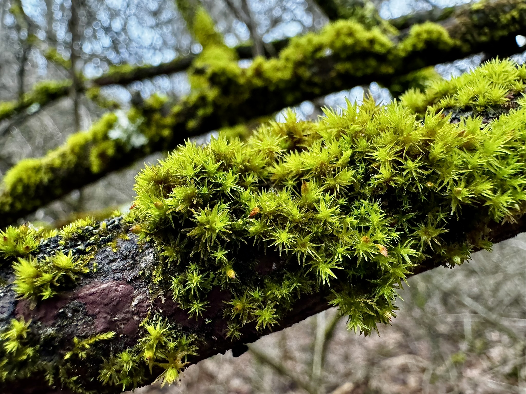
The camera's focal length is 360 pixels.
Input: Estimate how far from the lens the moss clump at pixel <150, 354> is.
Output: The camera is 5.0 cm from the moss clump at pixel <150, 354>.
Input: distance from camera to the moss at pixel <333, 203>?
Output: I'd estimate 5.6 cm.
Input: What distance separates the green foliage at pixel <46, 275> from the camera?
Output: Estimated at 5.1 cm.
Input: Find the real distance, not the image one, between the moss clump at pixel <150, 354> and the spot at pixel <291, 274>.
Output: Best guess: 2.3 cm.
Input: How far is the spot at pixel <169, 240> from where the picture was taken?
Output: The spot at pixel <169, 240> sits about 5.5 cm away.
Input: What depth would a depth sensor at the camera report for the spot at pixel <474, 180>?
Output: Roughly 5.5 cm from the viewpoint.
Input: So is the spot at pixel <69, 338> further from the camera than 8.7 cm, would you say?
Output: no
